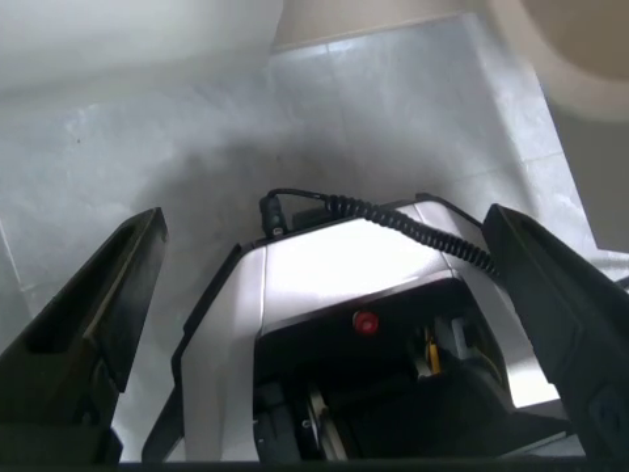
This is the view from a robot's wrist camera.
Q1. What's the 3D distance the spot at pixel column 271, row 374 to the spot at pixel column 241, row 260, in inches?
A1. Best guess: 5.4 inches.

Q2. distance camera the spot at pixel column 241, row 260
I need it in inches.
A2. Roughly 18.1 inches.

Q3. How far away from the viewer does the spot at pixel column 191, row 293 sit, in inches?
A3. That's 27.2 inches.

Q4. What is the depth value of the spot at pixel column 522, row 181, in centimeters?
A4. It's roughly 80.6 centimeters from the lens.

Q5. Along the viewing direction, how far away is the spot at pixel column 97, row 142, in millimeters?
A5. I'd say 625 millimeters.

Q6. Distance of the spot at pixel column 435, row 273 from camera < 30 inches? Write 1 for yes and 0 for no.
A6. 1

